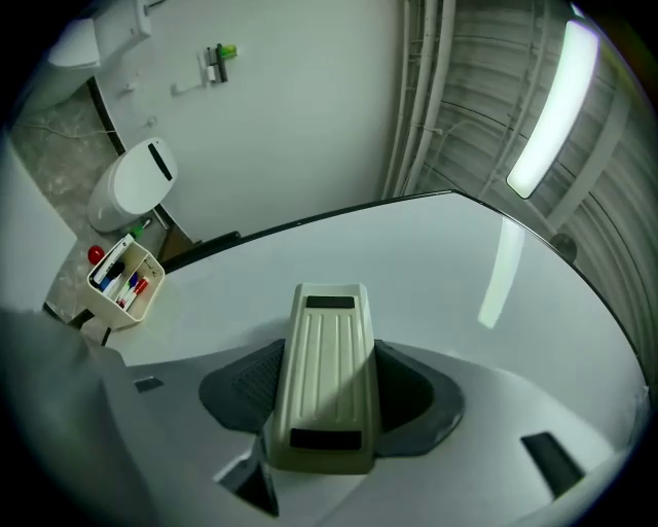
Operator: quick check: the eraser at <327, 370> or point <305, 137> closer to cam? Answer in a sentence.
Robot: Of the two, the eraser at <327, 370> and point <305, 137>, the one nearest the camera is the eraser at <327, 370>.
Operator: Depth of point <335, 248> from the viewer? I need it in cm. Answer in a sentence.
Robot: The estimated depth of point <335, 248> from the camera is 19.9 cm.
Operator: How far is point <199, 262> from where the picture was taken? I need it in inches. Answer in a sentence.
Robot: The z-distance from the camera to point <199, 262> is 8.6 in.
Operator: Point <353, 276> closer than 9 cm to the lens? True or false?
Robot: false
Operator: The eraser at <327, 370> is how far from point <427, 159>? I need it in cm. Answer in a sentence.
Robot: The estimated distance from the eraser at <327, 370> to point <427, 159> is 199.4 cm.
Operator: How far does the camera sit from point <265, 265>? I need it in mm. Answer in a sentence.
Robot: Along the camera's viewing axis, point <265, 265> is 191 mm out.
